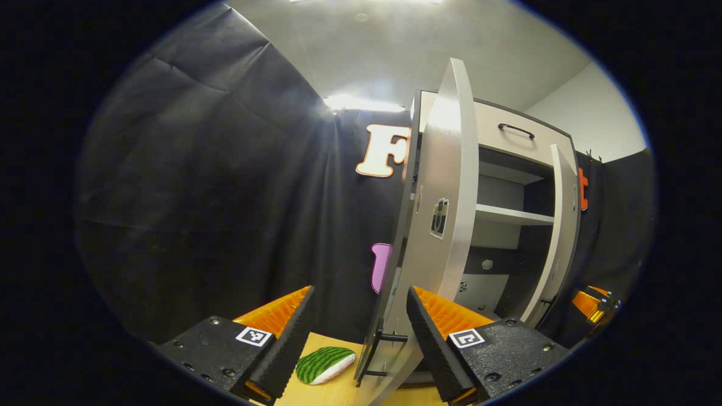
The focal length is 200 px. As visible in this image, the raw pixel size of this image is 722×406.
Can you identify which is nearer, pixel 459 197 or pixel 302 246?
pixel 459 197

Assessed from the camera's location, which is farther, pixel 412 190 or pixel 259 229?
pixel 259 229

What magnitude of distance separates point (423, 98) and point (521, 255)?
2.328 feet

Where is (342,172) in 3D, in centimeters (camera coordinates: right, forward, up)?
(-10.0, 104.1, 19.1)

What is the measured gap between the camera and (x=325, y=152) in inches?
41.97

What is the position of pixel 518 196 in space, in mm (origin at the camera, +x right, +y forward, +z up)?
(629, 587, 30)

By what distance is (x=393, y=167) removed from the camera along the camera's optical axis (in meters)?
0.977

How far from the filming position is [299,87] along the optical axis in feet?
2.426

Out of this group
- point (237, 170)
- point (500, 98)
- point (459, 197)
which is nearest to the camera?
point (459, 197)

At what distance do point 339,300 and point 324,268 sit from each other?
0.713 feet

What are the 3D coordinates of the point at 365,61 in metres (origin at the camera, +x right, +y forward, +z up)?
(0.050, 1.850, 2.045)

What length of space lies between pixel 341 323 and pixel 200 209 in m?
0.892

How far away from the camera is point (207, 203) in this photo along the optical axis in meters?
0.411

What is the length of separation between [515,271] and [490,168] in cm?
46.5

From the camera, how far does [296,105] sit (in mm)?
746

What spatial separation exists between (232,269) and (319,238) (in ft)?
1.681

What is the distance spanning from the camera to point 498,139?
0.381 meters

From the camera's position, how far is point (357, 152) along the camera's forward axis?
105.7 cm

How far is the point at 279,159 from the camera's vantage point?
70.1 centimetres

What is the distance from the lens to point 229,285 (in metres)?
0.467

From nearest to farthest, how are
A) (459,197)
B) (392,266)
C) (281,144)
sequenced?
(459,197), (392,266), (281,144)

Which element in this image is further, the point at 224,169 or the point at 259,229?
the point at 259,229

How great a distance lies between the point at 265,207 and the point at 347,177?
0.503 m
